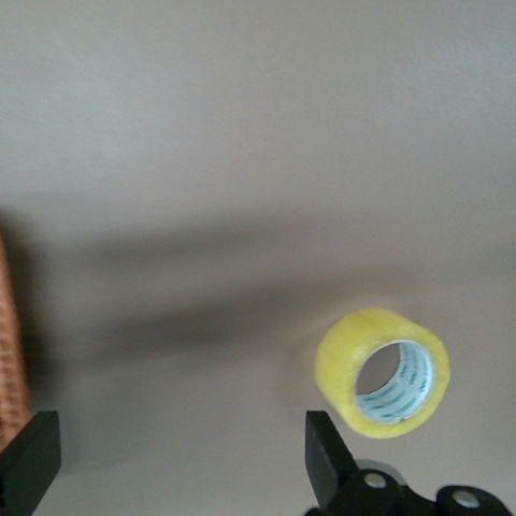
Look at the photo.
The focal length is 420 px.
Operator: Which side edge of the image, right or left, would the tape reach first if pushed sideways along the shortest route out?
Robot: Right
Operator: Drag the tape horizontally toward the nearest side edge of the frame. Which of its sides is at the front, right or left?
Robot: Right
